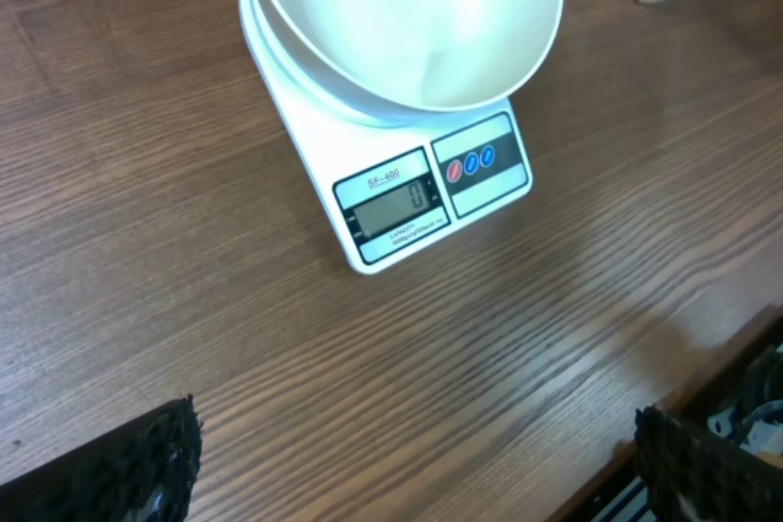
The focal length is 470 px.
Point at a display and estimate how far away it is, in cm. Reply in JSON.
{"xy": [400, 203], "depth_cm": 30.1}
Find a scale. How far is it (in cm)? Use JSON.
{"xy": [413, 176], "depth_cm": 30.3}
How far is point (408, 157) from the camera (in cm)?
30.0
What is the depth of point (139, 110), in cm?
25.9
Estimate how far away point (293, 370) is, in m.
0.29
